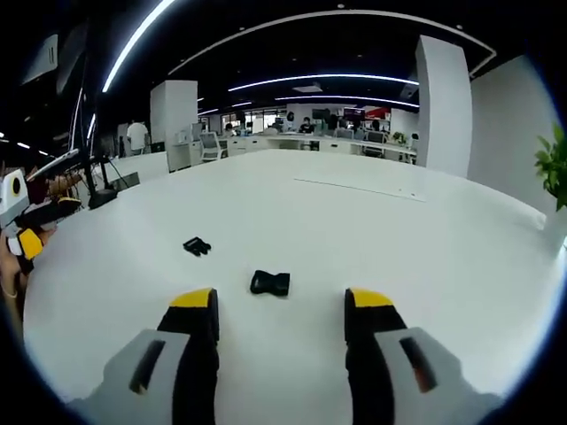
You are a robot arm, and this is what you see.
The z-distance from the camera to pixel <188, 182> is 438 millimeters.
Pixel <162, 287> appears at a camera distance of 132 millimeters.
Measured from the camera, the white table seen at <407, 220> is 237 millimeters away.
The distance between the lens and pixel <356, 70> is 3296 millimeters.
By my estimate, pixel <236, 99> is 5004 millimeters from the camera.
Measured from the camera, pixel <383, 266> is 159 millimeters away.
By my estimate, pixel <198, 282> is 142 millimeters from the camera.
From the lens, pixel <186, 279> is about 144 millimeters away.
